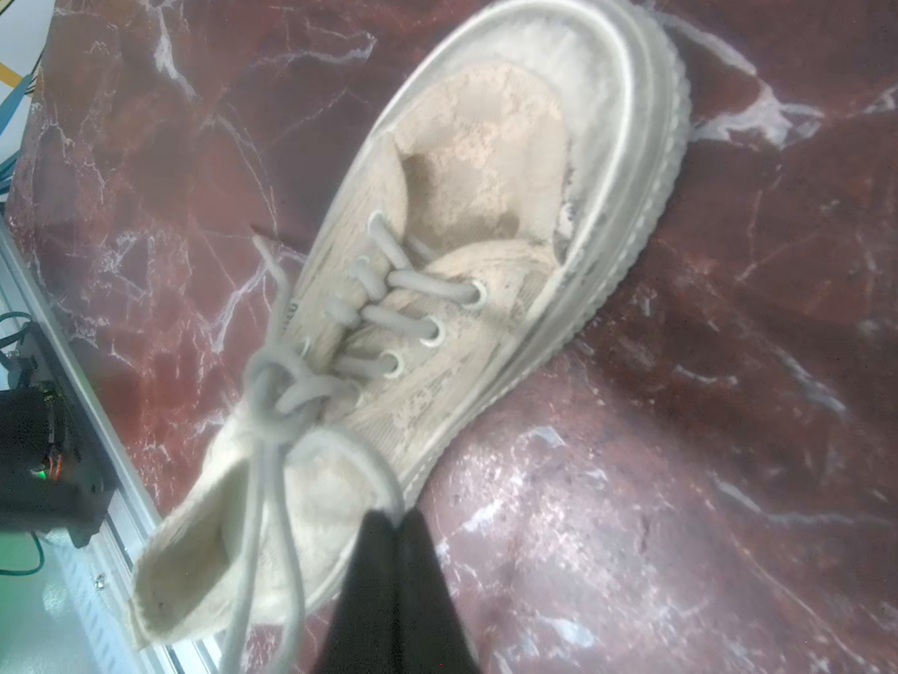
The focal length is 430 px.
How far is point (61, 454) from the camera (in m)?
0.348
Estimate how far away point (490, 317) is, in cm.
12.4
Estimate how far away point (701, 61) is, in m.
0.137
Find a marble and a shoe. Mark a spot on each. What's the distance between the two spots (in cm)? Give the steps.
Marble: pixel (732, 497), depth ≈ 13.0 cm
Shoe: pixel (503, 195), depth ≈ 13.7 cm
Offset in the image plane ≈ 11.0 cm
Depth offset = 13.7 − 13.0 = 0.7 cm
Total distance = √(offset in the image plane² + depth offset²) = √(11.0² + 0.7²) = 11.0 cm
